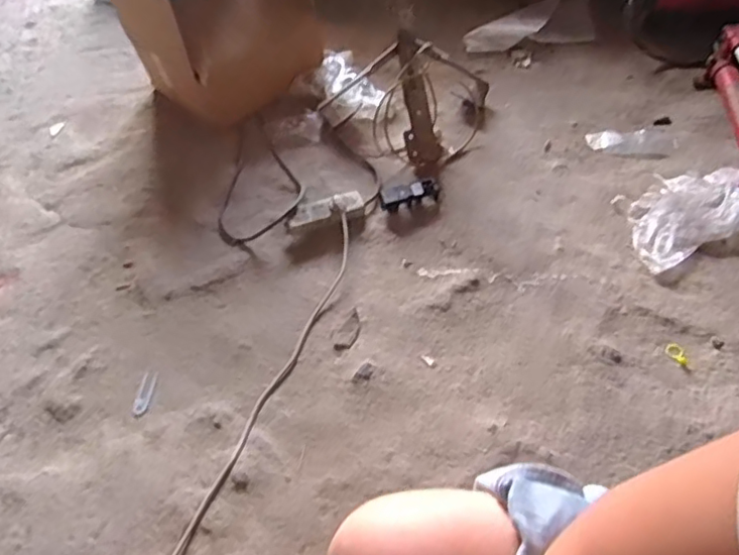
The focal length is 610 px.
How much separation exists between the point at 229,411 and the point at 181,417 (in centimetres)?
8.2

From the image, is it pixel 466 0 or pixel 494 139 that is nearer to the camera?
pixel 494 139

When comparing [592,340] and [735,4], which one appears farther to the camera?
[735,4]

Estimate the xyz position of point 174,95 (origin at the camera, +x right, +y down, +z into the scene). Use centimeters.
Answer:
(-50.9, -47.7, 160.7)

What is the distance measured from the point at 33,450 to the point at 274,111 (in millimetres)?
924

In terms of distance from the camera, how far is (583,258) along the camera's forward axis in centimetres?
114.3

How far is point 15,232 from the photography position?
1380mm

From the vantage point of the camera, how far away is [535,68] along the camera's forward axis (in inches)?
63.50

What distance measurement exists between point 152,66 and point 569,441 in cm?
137.2

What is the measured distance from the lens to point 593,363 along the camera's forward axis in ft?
3.284

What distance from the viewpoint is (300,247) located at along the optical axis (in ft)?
4.116

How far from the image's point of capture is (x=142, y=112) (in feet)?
5.440

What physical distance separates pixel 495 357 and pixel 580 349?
14.4 centimetres

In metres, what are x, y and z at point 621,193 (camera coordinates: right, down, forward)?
(0.523, -0.174, 1.238)

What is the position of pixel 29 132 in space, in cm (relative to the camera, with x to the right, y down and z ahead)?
(-89.2, -38.0, 162.6)

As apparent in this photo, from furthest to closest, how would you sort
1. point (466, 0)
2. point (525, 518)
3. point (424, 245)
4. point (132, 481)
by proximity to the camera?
point (466, 0) > point (424, 245) > point (132, 481) > point (525, 518)

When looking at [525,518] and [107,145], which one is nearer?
[525,518]

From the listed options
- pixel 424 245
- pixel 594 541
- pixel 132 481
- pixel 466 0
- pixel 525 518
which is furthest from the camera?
pixel 466 0

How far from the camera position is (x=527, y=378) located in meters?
1.011

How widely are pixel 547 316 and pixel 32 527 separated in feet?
2.961

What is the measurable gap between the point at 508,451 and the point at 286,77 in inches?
43.28

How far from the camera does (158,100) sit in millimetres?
1670

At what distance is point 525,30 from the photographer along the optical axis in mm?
1657
